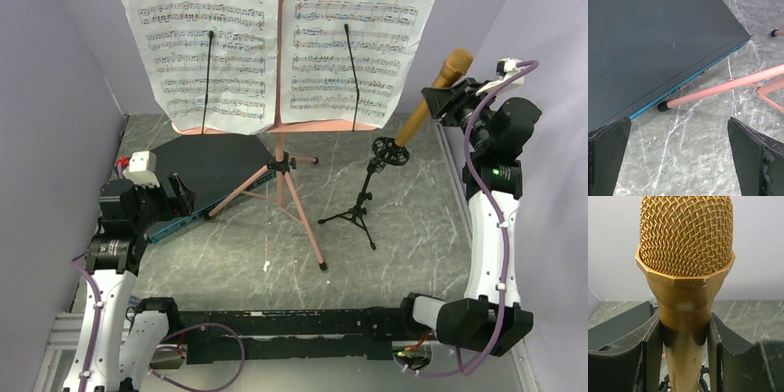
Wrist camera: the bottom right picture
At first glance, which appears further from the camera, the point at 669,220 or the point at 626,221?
the point at 626,221

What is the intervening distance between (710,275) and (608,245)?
28.25 inches

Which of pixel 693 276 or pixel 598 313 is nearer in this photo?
pixel 693 276

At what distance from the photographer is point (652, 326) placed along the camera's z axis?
4.17 inches

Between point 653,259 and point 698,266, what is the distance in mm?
20

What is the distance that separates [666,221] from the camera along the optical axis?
70 millimetres

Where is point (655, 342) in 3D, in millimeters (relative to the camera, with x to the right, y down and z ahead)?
(-17, 27, 100)

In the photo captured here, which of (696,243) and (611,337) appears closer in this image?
(696,243)

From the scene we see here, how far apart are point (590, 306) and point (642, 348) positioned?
1081mm

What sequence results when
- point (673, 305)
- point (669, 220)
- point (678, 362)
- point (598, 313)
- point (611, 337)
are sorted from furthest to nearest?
point (598, 313) > point (611, 337) > point (678, 362) > point (673, 305) > point (669, 220)

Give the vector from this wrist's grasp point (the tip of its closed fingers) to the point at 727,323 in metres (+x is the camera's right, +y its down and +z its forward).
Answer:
(0.150, 0.087, 0.483)

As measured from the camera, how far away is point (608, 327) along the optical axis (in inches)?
31.54

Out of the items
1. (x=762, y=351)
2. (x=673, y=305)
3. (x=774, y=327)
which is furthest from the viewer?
(x=774, y=327)

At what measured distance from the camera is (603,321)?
0.928 meters

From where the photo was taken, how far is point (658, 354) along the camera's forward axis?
110 mm

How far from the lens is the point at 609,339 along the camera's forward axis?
751mm

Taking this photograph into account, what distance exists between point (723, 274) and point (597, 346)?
0.804 meters

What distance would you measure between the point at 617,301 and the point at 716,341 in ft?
3.259

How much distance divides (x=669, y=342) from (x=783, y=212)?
43.7cm

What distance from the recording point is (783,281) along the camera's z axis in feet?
1.811

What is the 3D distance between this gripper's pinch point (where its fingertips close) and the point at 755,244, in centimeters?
42.6

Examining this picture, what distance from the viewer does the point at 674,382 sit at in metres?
0.158

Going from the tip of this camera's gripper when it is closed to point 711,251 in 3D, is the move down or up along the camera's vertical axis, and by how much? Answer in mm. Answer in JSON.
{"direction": "up", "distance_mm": 36}

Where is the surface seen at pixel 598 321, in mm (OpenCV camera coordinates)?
(-454, 143, 944)

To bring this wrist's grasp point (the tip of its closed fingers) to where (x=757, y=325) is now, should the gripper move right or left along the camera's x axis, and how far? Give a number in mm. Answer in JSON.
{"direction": "right", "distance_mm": 239}

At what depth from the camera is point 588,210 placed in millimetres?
601

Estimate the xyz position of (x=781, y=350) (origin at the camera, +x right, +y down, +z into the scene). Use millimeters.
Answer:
(18, 10, 32)
